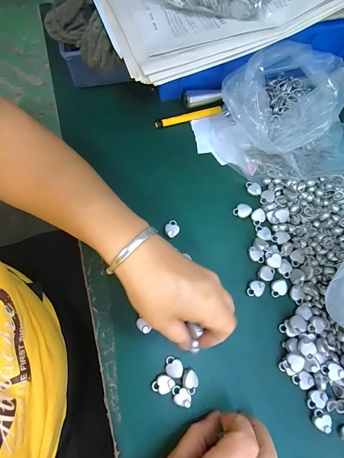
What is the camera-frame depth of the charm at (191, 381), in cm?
25.3
